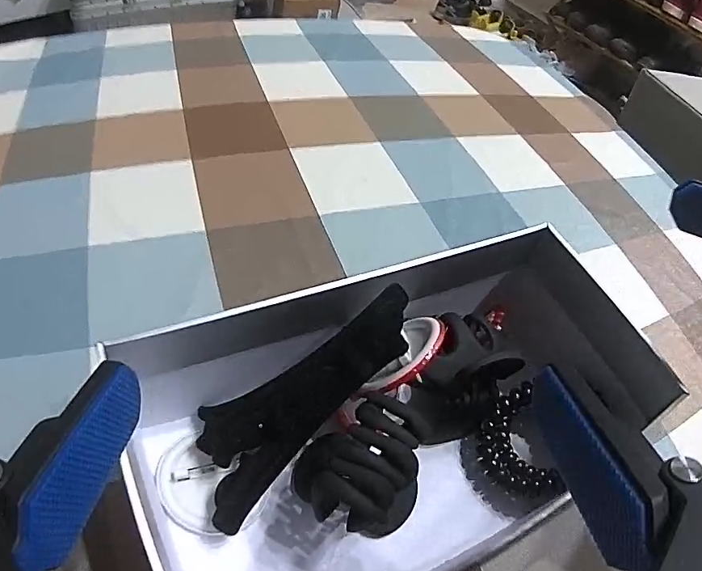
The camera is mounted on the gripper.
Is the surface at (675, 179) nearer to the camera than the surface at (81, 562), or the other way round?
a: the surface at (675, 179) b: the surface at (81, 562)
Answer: b
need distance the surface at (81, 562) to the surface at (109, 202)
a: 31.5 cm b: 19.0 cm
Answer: b
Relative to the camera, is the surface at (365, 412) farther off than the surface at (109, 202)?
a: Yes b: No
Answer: b
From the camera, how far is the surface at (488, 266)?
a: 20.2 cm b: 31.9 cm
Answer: a
